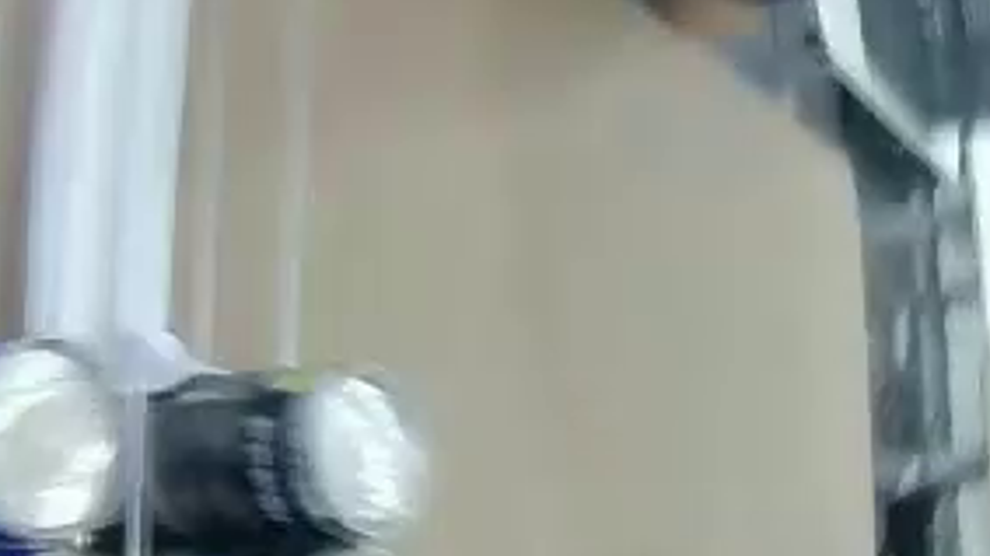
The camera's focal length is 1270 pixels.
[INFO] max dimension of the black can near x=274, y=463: 0.091 m
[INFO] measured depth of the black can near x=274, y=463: 0.377 m
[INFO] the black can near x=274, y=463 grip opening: 0.055 m
